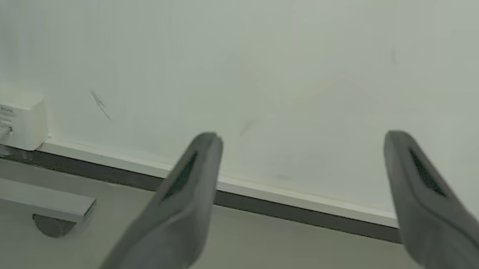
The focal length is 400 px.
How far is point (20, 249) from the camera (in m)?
0.642
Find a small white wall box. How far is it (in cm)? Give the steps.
Location: (16, 116)
Edge pixels: (15, 88), (15, 147)
Apparent span = 147 - 88 = 59 px
Actual span: about 10.8 cm
Distance = focal length * actual span / apparent span = 400 * 10.8 / 59 = 73.2 cm
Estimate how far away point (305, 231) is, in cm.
79.2
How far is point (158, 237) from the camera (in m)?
0.077
